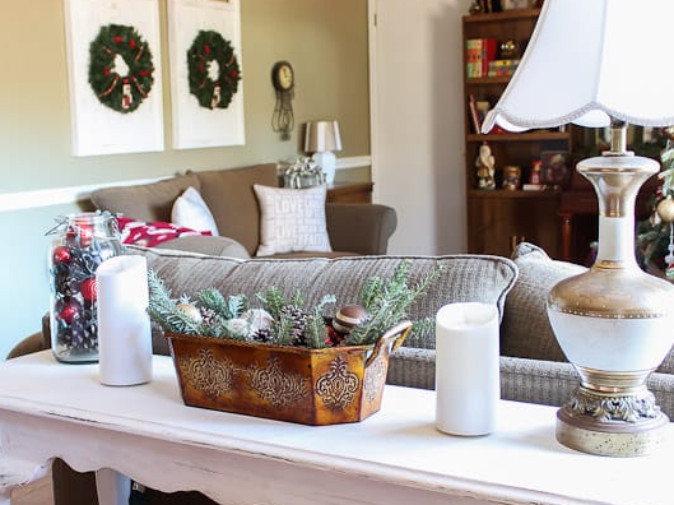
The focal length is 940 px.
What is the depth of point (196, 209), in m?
4.58
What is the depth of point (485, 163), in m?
6.28
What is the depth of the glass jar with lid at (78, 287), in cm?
174.6
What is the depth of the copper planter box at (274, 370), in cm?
137.8
